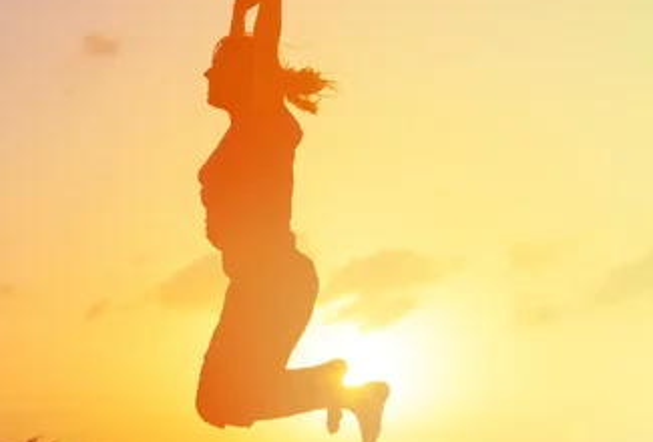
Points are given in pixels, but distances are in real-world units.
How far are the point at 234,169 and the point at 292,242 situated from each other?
0.37 metres

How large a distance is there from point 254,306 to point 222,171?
58cm

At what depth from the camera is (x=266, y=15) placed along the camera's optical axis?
4.81 meters

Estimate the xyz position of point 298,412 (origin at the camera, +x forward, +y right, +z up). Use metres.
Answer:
(4.59, -0.11, -0.73)

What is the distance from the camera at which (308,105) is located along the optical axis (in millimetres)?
5263

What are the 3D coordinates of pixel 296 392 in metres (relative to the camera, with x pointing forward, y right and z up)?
(4.59, -0.11, -0.65)

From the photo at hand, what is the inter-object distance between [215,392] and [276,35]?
1.45 m

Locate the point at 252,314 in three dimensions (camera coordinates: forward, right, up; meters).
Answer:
(4.58, -0.28, -0.35)

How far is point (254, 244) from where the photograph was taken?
15.5ft

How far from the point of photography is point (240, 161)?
4766mm

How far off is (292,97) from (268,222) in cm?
72

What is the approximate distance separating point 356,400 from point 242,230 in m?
0.81

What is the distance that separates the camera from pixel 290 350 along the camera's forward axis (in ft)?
15.3

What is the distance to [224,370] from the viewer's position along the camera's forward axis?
177 inches

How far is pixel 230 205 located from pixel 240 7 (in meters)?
0.82

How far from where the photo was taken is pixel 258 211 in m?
4.71

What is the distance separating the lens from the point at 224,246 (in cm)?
478

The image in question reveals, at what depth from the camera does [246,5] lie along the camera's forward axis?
4898 mm
